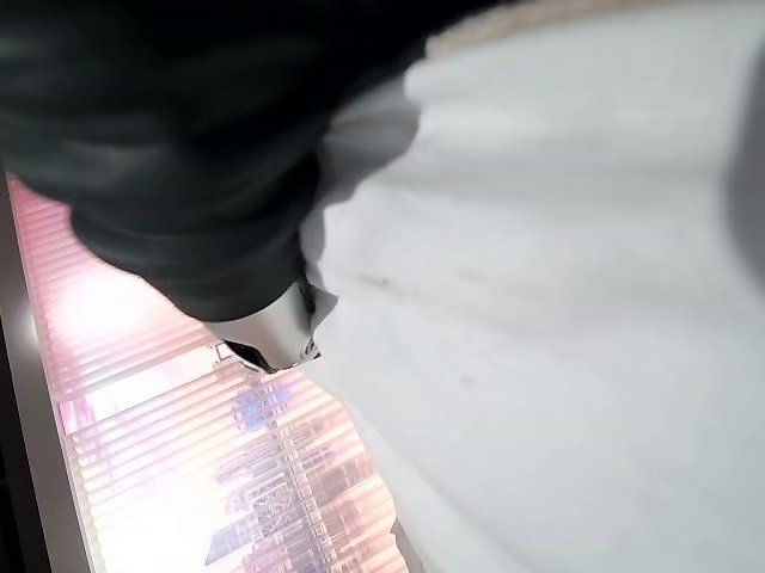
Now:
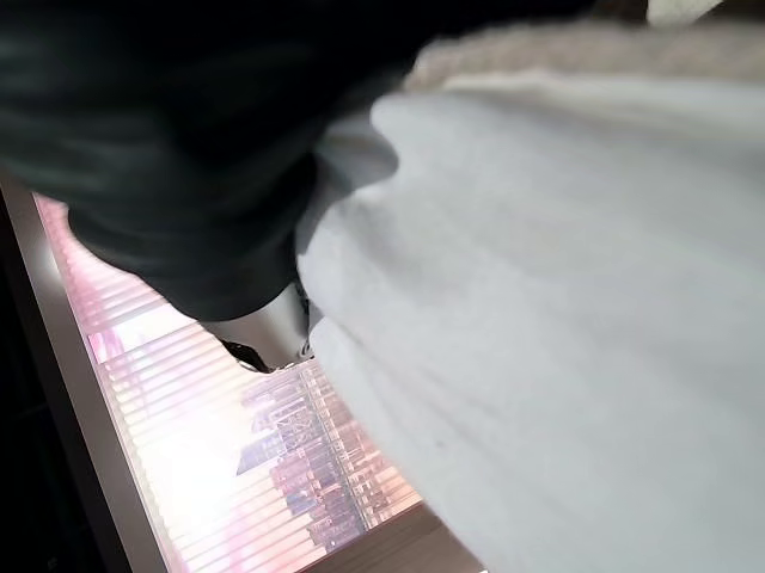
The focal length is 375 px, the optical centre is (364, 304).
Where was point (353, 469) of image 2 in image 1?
[336, 557]
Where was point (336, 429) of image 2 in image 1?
[318, 509]
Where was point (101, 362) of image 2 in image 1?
[69, 433]
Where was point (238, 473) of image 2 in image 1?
[207, 562]
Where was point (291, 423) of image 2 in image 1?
[268, 502]
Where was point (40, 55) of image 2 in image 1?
on the gripper
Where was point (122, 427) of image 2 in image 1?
[83, 507]
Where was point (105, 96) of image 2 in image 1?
on the gripper
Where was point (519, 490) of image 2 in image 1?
out of view
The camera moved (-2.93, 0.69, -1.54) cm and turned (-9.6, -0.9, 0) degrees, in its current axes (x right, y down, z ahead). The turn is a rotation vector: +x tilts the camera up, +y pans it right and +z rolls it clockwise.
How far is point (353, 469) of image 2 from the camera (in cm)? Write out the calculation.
Match in image 1: (336, 557)
Lens distortion: small
Without the rotation = (336, 557) rotated by (9.6, 0.9, 0) degrees = (344, 474)
Disparity in x = 344 − 353 = -9 px, too small to triangulate
Estimated depth ≈ 135.0 cm
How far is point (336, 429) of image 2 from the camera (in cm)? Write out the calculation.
Match in image 1: (318, 509)
Lens distortion: small
Without the rotation = (318, 509) rotated by (9.6, 0.9, 0) degrees = (327, 433)
Disparity in x = 327 − 336 = -9 px, too small to triangulate
Estimated depth ≈ 138.1 cm
